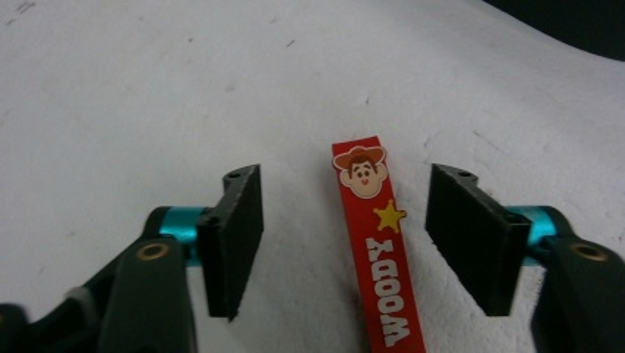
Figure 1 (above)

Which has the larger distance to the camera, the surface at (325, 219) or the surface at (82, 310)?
The surface at (325, 219)
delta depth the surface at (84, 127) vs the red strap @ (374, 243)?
28 mm
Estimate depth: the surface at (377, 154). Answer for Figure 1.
104 mm
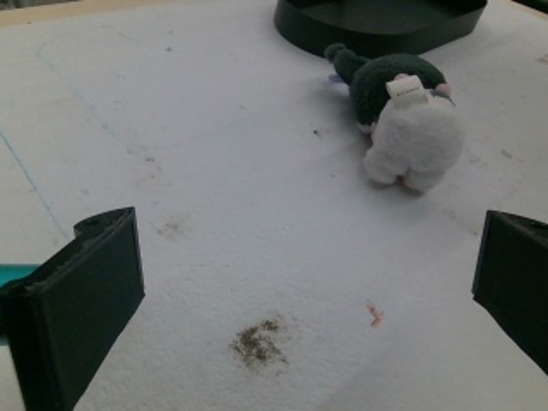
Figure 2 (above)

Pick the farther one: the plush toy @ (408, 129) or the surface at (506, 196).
The surface at (506, 196)
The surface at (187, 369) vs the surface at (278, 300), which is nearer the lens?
The surface at (187, 369)
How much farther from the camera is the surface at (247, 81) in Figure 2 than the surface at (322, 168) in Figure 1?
178 mm
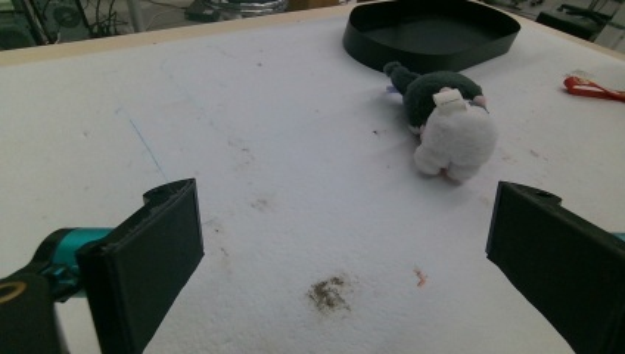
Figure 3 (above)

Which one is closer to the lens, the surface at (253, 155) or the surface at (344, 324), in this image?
The surface at (344, 324)
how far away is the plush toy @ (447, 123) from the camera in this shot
216 mm
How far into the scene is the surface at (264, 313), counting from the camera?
158 mm
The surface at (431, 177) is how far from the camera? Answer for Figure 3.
246 mm
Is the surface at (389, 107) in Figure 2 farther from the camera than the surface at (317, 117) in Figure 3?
No
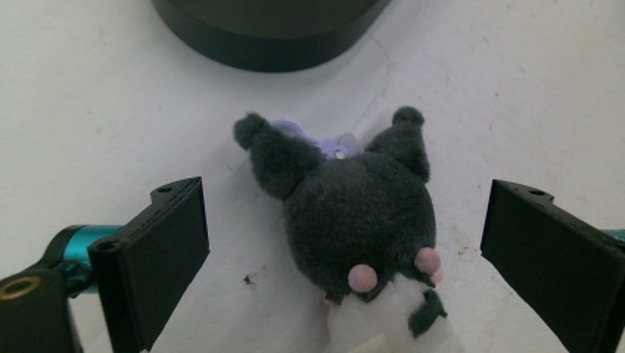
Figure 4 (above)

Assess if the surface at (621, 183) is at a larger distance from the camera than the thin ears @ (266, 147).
Yes
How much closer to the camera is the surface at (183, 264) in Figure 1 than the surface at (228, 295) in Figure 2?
105 mm
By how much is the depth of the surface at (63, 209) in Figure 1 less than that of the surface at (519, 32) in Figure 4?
115 mm
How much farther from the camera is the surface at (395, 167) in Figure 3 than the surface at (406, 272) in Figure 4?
135 mm
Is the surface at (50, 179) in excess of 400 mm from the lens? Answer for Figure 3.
No
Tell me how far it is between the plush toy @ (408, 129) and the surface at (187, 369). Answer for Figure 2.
159 mm
